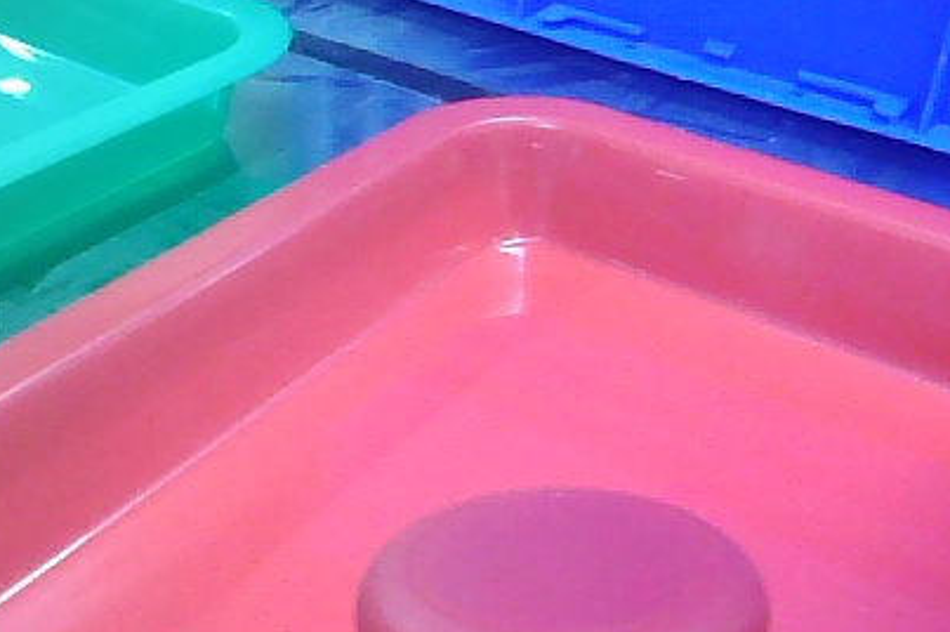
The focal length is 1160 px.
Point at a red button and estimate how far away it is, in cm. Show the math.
Pixel: (564, 619)
Edge pixels: (359, 619), (767, 619)
Span in the image = 767 - 359 = 408 px
Actual span ≈ 3.6 cm
Depth = focal length * actual span / span in the image = 1160 * 3.6 / 408 = 10.2 cm
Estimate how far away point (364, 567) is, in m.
0.209
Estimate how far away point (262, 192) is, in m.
0.319
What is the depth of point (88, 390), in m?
0.210
